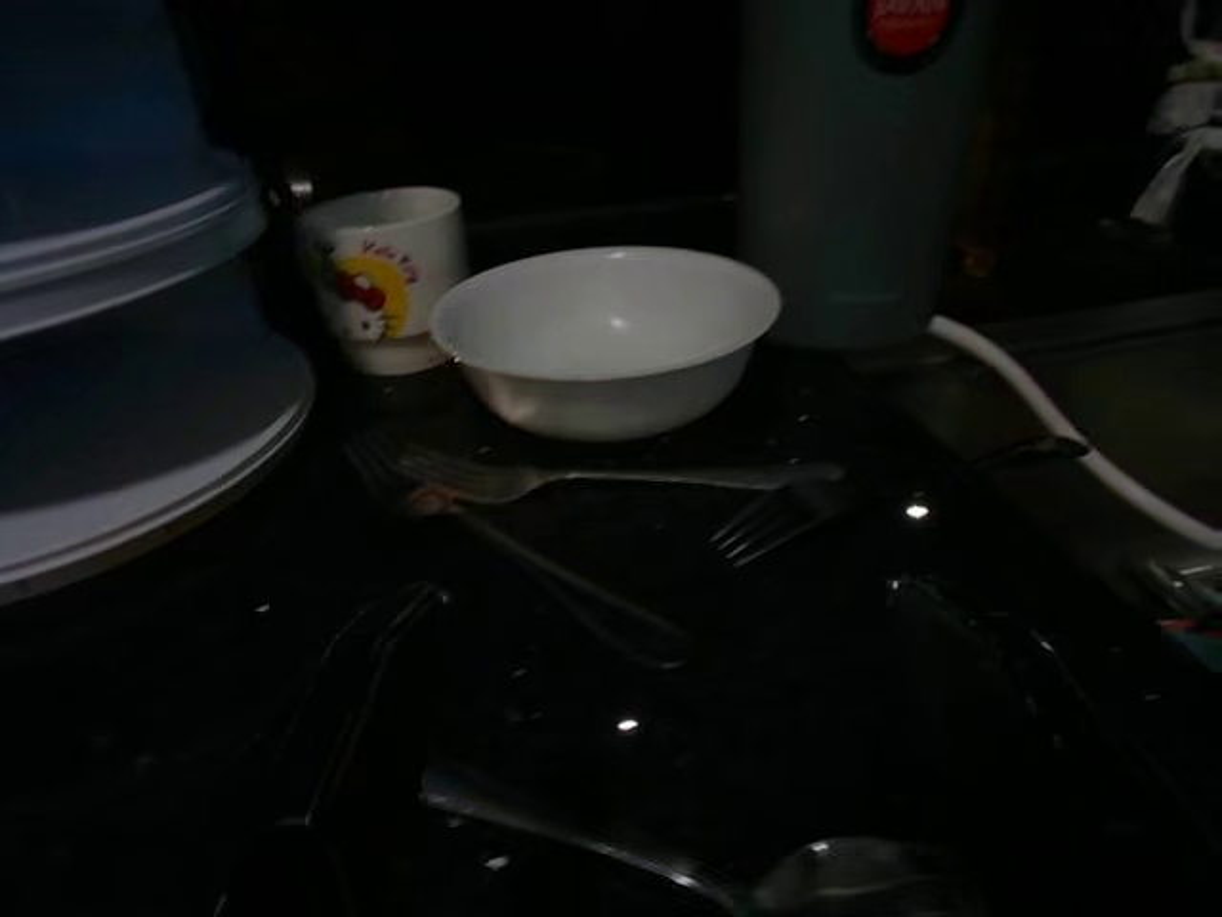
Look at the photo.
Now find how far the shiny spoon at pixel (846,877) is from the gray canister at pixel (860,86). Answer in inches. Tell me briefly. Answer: Around 12.0 in, point to point.
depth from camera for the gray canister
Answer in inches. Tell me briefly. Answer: Looks like 13.2 in.
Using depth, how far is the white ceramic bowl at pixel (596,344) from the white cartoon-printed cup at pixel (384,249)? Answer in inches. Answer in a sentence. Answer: That's roughly 4.4 in.
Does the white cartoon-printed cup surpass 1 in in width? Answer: Yes.
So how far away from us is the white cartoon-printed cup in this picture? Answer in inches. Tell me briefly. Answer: Roughly 14.6 in.
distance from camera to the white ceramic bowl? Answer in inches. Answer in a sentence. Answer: I'd say 15.5 in.
